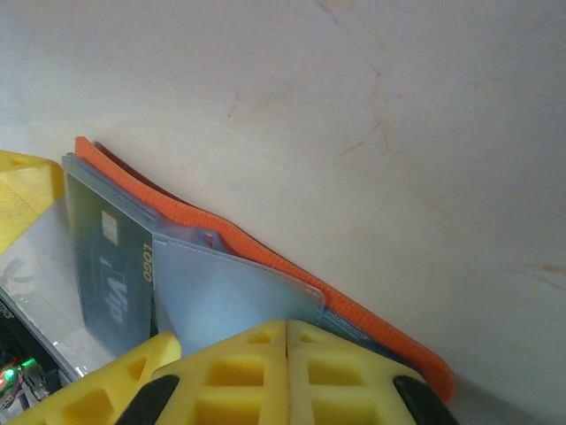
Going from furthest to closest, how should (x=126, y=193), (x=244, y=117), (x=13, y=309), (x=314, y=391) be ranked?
1. (x=13, y=309)
2. (x=126, y=193)
3. (x=244, y=117)
4. (x=314, y=391)

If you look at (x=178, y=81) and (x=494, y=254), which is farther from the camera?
(x=178, y=81)

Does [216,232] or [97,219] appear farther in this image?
[97,219]

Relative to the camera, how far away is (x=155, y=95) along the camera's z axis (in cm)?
10.6

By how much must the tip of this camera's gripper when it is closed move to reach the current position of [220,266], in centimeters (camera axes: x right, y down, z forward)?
(-1.9, -1.8, 0.5)

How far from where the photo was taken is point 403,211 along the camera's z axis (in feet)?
0.232

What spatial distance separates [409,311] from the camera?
77mm

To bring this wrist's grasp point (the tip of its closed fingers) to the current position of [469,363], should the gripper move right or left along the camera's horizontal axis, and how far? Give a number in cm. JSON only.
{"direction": "right", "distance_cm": 3.8}

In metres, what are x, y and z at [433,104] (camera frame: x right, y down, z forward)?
(0.027, -0.019, 0.061)

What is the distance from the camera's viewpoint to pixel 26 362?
1.076ft

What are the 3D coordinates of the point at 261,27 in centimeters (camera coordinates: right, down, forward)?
(-0.4, -4.1, 7.7)

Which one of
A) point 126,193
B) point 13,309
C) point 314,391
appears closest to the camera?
point 314,391

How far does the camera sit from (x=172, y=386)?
6.1cm

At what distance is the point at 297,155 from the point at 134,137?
0.067m

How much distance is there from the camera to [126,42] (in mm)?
106

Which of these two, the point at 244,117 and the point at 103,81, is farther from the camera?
the point at 103,81

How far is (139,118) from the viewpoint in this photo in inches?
4.51

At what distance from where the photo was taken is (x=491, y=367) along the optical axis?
70 millimetres

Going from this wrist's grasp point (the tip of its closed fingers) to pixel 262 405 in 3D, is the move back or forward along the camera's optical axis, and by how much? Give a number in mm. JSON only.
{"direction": "back", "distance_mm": 37}

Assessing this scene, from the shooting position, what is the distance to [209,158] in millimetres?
100

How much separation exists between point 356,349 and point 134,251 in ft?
0.258

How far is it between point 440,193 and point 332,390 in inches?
1.60

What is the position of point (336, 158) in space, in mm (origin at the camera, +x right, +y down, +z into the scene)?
(12, -12, 76)

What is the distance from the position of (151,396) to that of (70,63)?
12.6 cm

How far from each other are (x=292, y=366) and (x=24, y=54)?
0.562 feet

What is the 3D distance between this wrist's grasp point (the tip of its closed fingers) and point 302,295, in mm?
14

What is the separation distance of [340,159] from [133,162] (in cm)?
8.3
